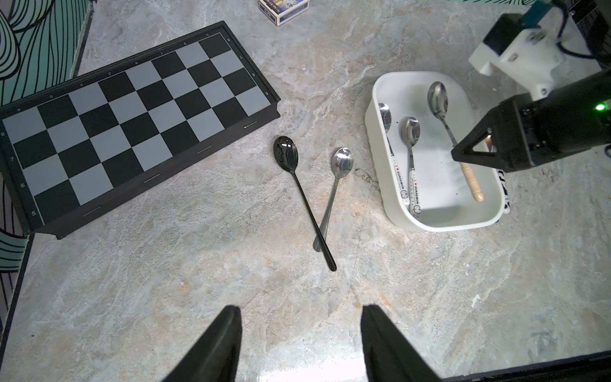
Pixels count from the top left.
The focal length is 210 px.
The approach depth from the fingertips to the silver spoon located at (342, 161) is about 26 centimeters.
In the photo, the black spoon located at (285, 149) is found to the left of the gripper.
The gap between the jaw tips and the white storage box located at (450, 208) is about 36 centimeters.
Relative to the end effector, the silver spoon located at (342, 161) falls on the right.
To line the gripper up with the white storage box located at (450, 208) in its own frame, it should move 25 centimeters right and 9 centimeters down.
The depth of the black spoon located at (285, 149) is 33 centimeters.
